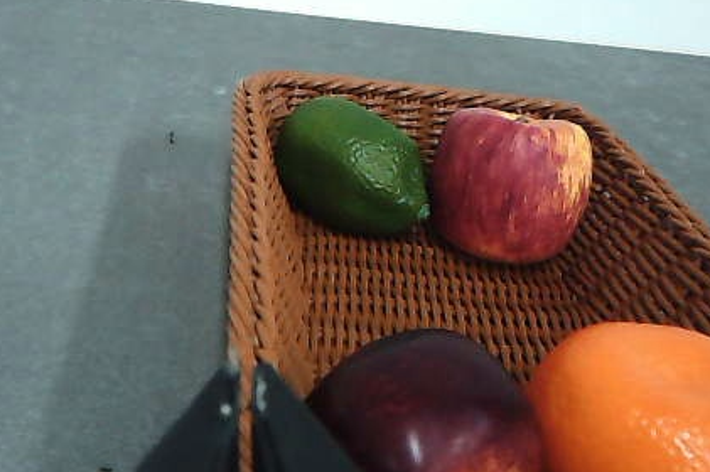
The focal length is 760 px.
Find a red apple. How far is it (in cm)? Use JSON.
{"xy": [510, 176], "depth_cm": 33.2}
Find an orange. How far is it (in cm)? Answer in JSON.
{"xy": [653, 412], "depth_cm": 21.2}
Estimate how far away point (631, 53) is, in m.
0.742
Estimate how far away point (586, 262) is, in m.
0.361
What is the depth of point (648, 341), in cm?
23.7
